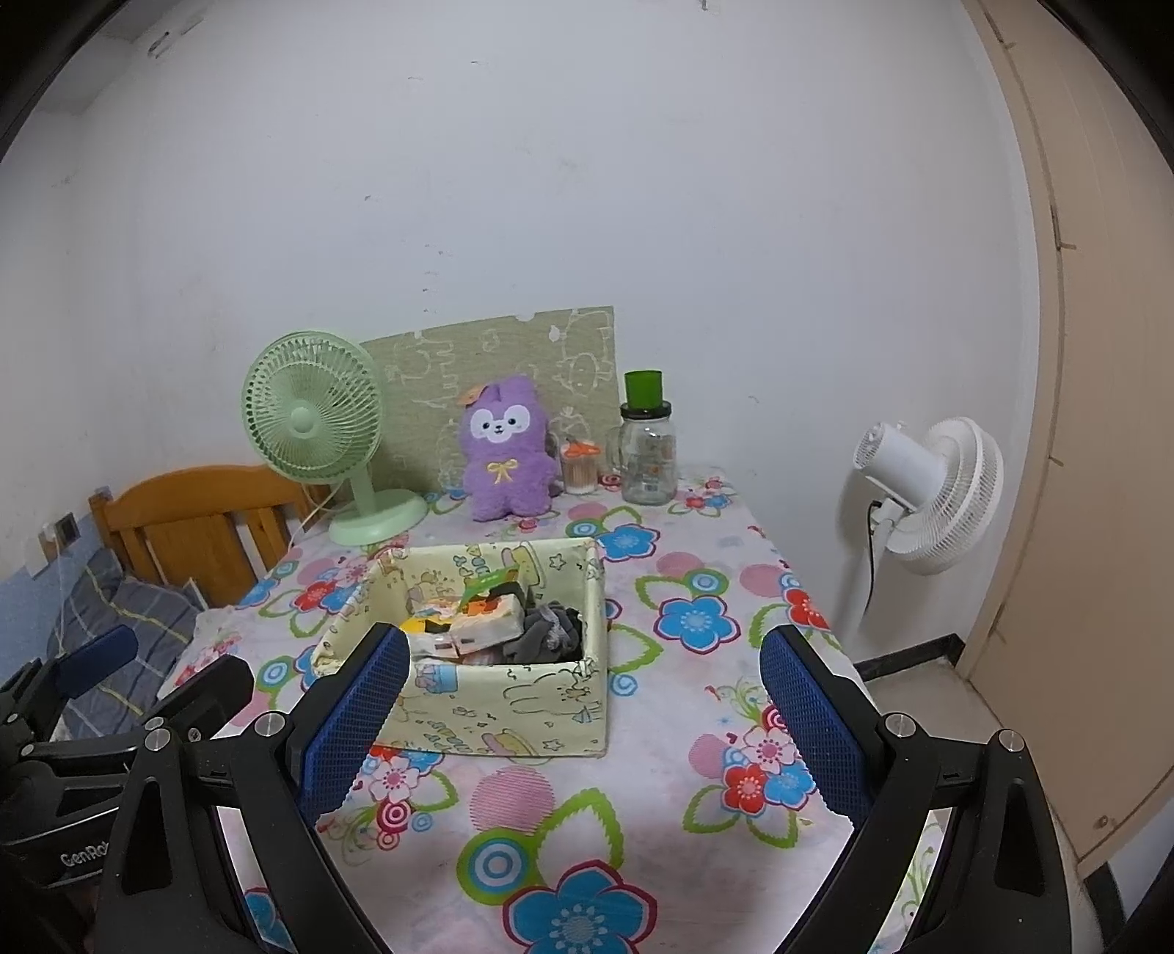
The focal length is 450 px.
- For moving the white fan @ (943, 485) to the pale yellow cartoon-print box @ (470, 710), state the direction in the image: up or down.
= down
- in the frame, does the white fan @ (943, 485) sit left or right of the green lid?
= right
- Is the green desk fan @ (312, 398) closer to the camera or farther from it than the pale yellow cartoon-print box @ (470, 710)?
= farther
